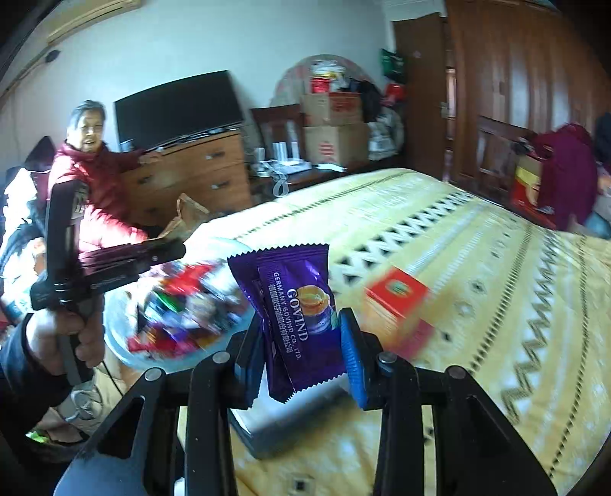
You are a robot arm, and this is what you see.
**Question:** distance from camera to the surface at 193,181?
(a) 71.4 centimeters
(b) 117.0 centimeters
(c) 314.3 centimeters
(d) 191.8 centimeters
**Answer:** (b) 117.0 centimeters

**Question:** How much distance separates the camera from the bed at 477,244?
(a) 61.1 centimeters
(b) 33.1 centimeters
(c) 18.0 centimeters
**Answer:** (a) 61.1 centimeters

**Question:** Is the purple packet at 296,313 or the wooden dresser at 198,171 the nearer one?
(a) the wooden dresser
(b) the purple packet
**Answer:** (b) the purple packet

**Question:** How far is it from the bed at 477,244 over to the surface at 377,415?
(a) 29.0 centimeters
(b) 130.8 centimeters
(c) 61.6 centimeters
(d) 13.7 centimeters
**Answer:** (c) 61.6 centimeters

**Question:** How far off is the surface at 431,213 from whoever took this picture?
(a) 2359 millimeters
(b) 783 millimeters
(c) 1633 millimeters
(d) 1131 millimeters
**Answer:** (b) 783 millimeters

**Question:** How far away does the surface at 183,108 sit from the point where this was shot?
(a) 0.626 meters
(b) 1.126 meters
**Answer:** (b) 1.126 meters

